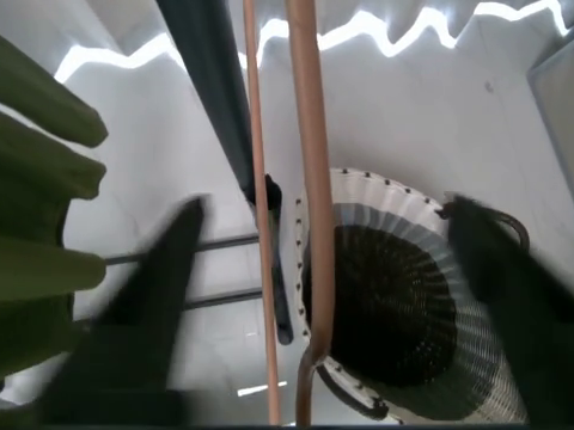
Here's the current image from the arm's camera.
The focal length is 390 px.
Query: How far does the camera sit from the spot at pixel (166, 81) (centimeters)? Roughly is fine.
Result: 111 centimeters.
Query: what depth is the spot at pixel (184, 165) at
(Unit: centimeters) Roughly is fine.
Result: It's 106 centimeters away.
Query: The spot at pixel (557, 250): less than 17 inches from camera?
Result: No
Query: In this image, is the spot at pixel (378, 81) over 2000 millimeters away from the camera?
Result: No
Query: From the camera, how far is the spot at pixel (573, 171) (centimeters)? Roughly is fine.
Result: Its depth is about 107 centimeters.
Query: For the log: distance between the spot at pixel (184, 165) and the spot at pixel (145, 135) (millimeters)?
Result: I'd say 140 millimeters.
